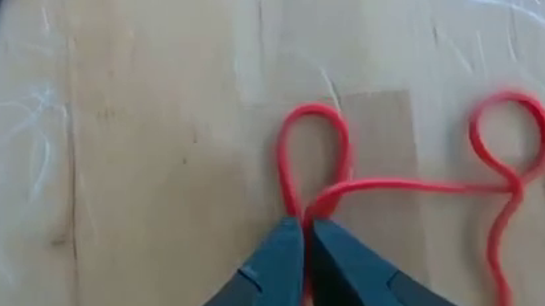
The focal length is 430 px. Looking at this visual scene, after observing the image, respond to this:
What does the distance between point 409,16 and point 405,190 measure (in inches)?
1.64

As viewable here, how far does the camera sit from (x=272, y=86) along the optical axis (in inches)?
4.13

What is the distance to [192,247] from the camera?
0.338ft

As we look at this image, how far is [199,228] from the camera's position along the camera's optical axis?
0.103 m

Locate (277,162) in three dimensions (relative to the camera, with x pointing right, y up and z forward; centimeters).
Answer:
(0.1, -0.2, 10.3)

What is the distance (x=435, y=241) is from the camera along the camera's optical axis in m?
0.101

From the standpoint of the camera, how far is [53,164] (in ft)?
0.345

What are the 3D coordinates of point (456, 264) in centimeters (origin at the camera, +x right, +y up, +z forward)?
(4.3, -2.6, 10.1)

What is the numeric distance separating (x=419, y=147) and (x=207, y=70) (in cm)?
5.4

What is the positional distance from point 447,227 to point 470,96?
0.032m

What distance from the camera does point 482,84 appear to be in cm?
10.3

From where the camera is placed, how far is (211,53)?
0.106m

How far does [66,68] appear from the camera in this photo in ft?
0.350

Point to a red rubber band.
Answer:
(509, 135)

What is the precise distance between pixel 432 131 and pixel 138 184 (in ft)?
0.235

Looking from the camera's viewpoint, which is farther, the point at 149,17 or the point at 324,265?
the point at 149,17
